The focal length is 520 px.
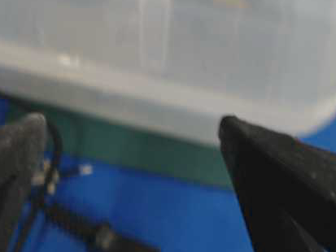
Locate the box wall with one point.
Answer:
(144, 22)

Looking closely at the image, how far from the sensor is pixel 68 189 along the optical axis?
27.6 centimetres

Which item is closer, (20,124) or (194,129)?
(20,124)

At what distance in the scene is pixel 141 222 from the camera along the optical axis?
0.895 ft

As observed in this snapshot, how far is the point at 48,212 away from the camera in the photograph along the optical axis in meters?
0.27

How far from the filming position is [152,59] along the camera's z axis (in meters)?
0.21

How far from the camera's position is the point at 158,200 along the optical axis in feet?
0.91

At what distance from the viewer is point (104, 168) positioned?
28.0 centimetres

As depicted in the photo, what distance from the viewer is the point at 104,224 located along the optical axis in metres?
0.26

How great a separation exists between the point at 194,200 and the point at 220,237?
23 millimetres

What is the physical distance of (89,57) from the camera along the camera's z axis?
217 mm

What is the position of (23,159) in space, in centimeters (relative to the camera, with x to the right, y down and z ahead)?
(-4.1, 1.0, 14.4)

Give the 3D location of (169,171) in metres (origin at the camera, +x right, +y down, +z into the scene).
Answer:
(0.001, 0.025, 0.280)

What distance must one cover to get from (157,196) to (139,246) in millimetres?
33

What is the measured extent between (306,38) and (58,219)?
15.5cm

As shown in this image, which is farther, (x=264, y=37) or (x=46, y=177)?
(x=46, y=177)

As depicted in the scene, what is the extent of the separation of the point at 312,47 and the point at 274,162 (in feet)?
0.25
